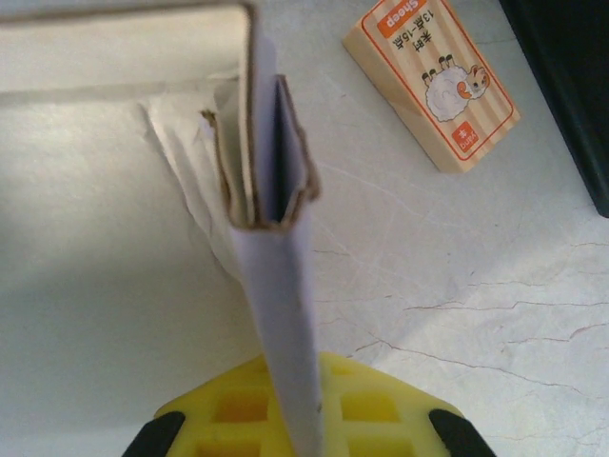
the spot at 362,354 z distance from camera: 0.141 metres
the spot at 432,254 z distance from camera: 0.142 metres
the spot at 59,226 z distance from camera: 0.111 metres
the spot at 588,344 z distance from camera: 0.165 metres
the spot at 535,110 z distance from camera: 0.143 metres
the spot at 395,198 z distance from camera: 0.135 metres
